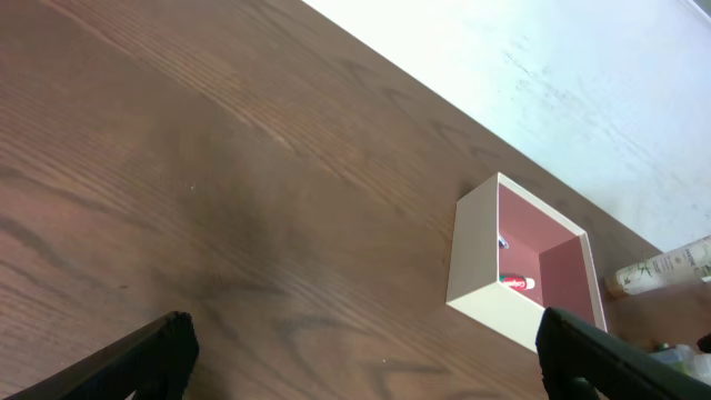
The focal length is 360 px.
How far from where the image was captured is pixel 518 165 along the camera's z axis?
756mm

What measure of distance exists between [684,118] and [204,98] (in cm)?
82.0

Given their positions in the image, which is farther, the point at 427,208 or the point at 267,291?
the point at 427,208

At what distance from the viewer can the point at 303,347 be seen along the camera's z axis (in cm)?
36.0

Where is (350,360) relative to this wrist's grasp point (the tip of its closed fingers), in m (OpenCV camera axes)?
(-0.007, 0.134, 0.282)

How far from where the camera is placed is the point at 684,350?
521 millimetres

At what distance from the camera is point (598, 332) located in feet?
0.252

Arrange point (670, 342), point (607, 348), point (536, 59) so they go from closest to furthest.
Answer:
point (607, 348) → point (536, 59) → point (670, 342)

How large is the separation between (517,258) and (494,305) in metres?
0.179

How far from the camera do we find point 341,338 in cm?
38.5

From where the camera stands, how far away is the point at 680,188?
0.757 meters

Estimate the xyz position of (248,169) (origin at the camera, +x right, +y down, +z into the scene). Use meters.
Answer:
(-0.131, -0.037, 0.431)

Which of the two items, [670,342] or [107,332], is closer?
[107,332]

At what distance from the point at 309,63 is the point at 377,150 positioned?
7.21 inches

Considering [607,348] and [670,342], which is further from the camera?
[670,342]

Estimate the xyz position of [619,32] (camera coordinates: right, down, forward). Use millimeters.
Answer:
(430, -277, 588)

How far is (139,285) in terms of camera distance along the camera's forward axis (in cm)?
31.7

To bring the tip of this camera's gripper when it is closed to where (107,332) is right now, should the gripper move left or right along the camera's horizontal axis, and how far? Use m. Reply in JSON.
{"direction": "left", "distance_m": 0.203}

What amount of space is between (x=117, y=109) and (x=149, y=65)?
0.083 m

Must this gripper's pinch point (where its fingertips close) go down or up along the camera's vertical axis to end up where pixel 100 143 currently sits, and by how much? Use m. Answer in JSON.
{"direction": "up", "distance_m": 0.091}

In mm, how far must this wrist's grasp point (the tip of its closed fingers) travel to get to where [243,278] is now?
297

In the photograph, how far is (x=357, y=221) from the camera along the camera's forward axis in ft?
1.553

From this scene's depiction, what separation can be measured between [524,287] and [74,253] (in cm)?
55.5

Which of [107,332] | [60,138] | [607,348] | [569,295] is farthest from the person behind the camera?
[569,295]

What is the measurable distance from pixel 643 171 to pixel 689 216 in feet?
0.590

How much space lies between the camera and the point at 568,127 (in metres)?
0.720

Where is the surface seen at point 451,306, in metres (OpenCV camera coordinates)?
(0.124, 0.139, 0.477)
